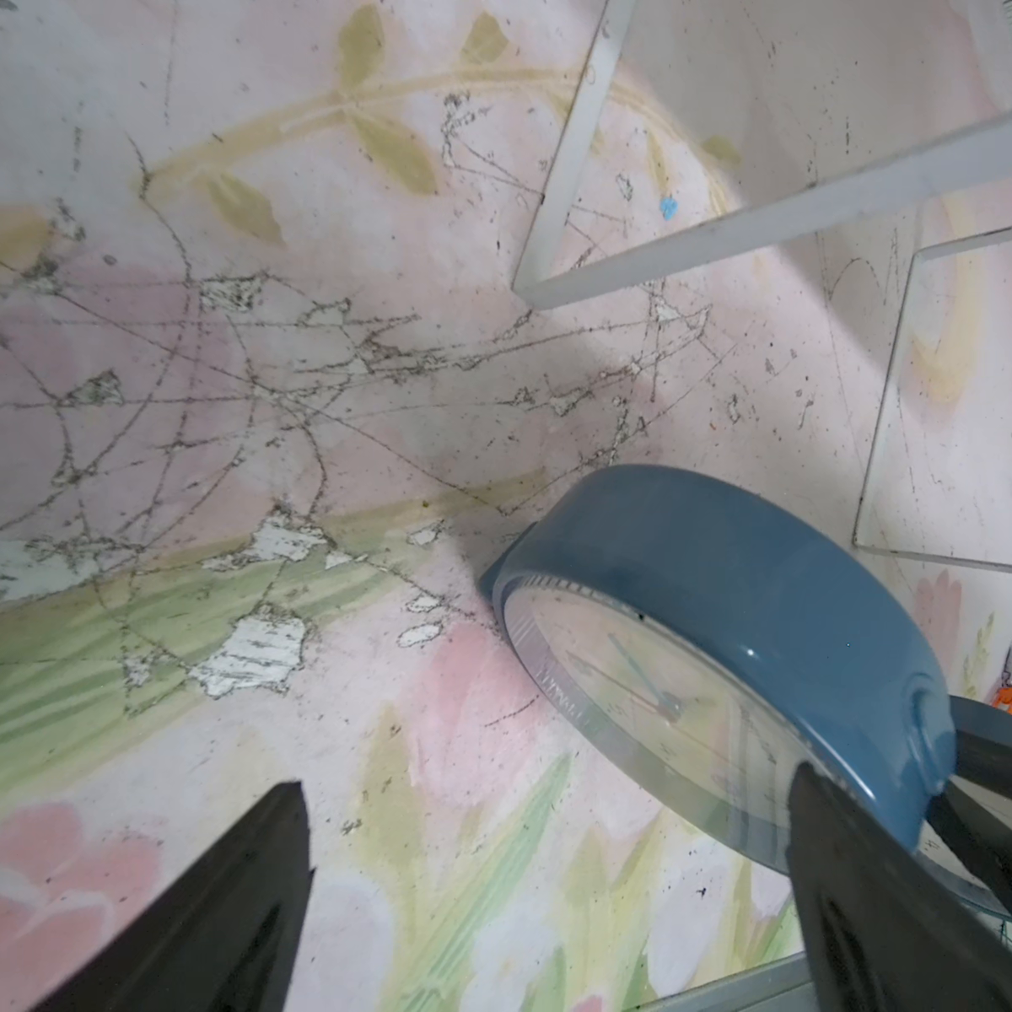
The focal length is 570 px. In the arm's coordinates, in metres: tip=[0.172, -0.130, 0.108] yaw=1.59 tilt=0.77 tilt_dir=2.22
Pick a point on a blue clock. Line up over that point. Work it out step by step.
Blue clock: at (712, 641)
Where the gripper would land: (352, 659)
Gap right in the picture ≈ 0.036 m
Gap up in the picture ≈ 0.022 m
Picture right, in the arm's axes = (cos(yaw), sin(yaw)) = (cos(1.59), sin(1.59)) = (-0.019, 1.000)
Picture up, in the arm's axes = (-sin(yaw), cos(yaw)) = (-1.000, -0.019)
Move = gap right × picture right + gap up × picture up = 0.036 × (-0.019, 1.000) + 0.022 × (-1.000, -0.019) = (-0.023, 0.036) m
Target = tip + move = (0.172, -0.130) + (-0.023, 0.036) = (0.149, -0.094) m
Length of the move = √((-0.023)² + 0.036²) = 0.043 m
Lined up before moving (within 0.02 m)? 0.043 ≥ 0.02, so no
